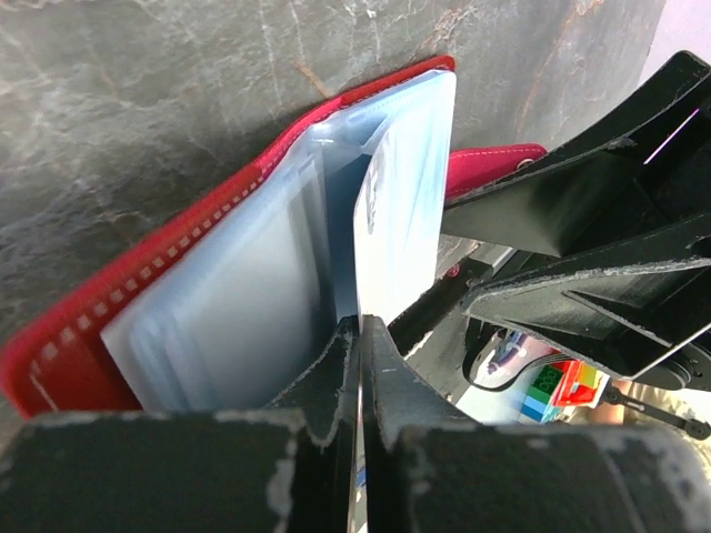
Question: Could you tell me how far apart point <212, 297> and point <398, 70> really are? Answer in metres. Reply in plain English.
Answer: Point <212, 297> and point <398, 70> are 0.093 m apart.

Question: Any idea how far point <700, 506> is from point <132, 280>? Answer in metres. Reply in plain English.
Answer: Between point <700, 506> and point <132, 280>, the distance is 0.093 m.

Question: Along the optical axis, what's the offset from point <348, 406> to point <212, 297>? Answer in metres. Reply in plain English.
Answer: The distance from the camera to point <212, 297> minus the distance to point <348, 406> comes out to 0.021 m.

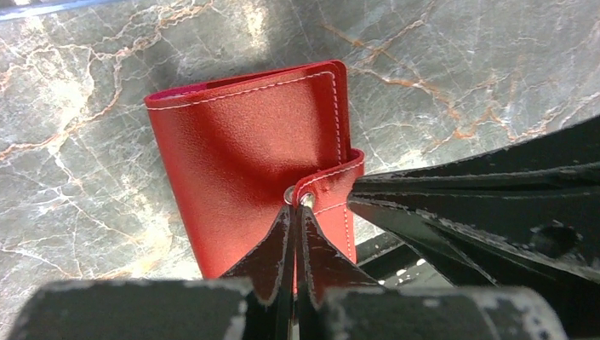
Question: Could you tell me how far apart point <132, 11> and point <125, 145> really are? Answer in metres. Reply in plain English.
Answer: Point <132, 11> and point <125, 145> are 0.049 m apart.

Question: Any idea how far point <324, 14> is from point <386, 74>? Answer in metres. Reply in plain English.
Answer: Between point <324, 14> and point <386, 74>, the distance is 0.041 m.

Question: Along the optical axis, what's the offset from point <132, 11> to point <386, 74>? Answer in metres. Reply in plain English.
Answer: The distance from the camera to point <386, 74> minus the distance to point <132, 11> comes out to 0.043 m.

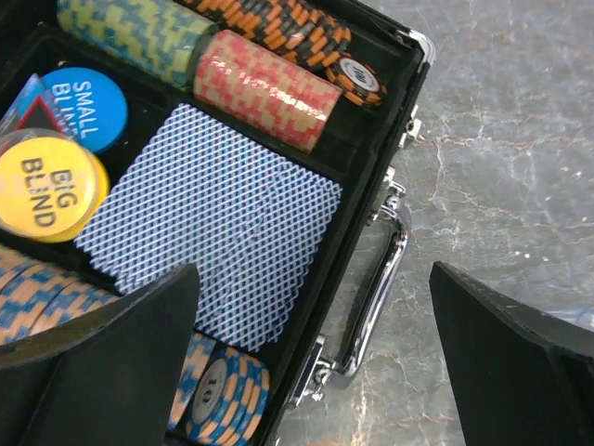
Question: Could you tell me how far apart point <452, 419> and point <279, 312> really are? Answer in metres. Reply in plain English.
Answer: Point <452, 419> and point <279, 312> are 0.122 m apart.

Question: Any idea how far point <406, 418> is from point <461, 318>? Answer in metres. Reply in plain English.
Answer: Between point <406, 418> and point <461, 318>, the distance is 0.129 m.

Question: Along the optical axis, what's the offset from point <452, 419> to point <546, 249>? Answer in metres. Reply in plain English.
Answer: The distance from the camera to point <546, 249> minus the distance to point <452, 419> comes out to 0.034 m.

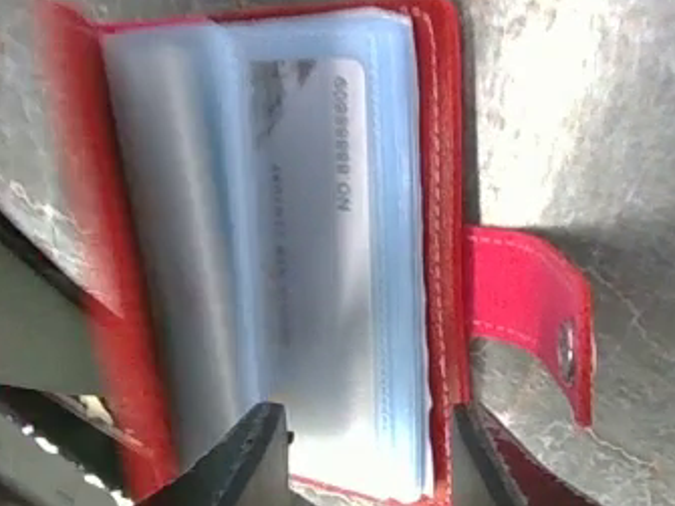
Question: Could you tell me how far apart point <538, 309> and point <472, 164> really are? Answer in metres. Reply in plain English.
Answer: Point <538, 309> and point <472, 164> are 0.030 m apart.

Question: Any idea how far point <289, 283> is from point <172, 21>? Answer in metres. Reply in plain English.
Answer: Between point <289, 283> and point <172, 21>, the distance is 0.063 m.

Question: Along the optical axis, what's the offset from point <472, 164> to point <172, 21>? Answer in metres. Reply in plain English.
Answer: The distance from the camera to point <172, 21> minus the distance to point <472, 164> comes out to 0.033 m.

